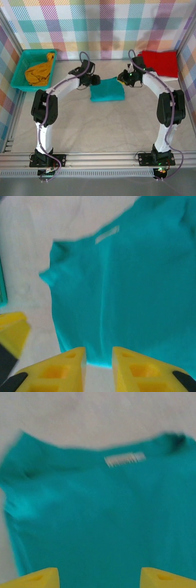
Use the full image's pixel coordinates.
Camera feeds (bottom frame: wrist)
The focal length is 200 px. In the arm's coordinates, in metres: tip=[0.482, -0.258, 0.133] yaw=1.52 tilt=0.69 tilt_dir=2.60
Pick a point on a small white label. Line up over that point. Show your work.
Small white label: pixel (125, 459)
Where the gripper would land: (66, 558)
Error right in the image ≈ 0.069 m
Error up in the image ≈ 0.103 m
Image right, in the arm's axes = (cos(yaw), sin(yaw)) = (cos(1.52), sin(1.52)) = (0.051, 0.999)
Image up, in the arm's axes = (-sin(yaw), cos(yaw)) = (-0.999, 0.051)
Move = error right · image right + error up · image up = 0.069 · (0.051, 0.999) + 0.103 · (-0.999, 0.051) = (-0.099, 0.074) m
New position = tip + move = (0.482, -0.258) + (-0.099, 0.074) = (0.383, -0.184) m
Distance to move = √((-0.099)² + 0.074²) = 0.124 m
Lined up already (within 0.02 m)? 0.124 ≥ 0.02, so no
